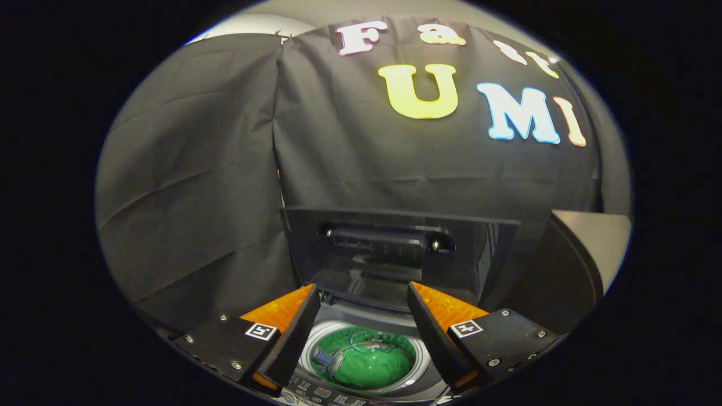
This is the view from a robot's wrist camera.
Q: Can you tell how far pixel [259, 170] is from the camera (centimetres)?
A: About 63.4 centimetres.
Q: Does pixel [390, 118] sit beyond the 90 centimetres mark from the camera? (yes/no)
A: No.
Q: For pixel [254, 172] and pixel [335, 210], how much farther from the camera is the first (centimetres)?
A: About 35.7 centimetres.
Q: What distance separates pixel [299, 83] from the camera (centimetres)?
A: About 58.5 centimetres.
